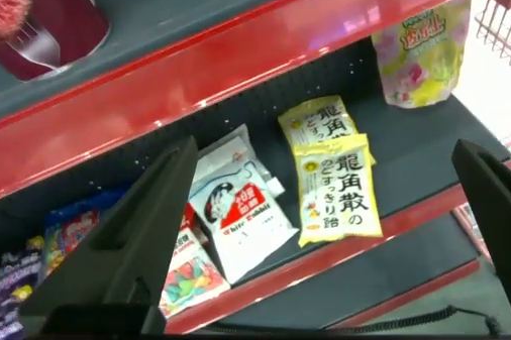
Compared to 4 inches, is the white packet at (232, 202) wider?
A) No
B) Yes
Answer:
B
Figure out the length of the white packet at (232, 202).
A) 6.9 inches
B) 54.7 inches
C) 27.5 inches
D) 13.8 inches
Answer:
A
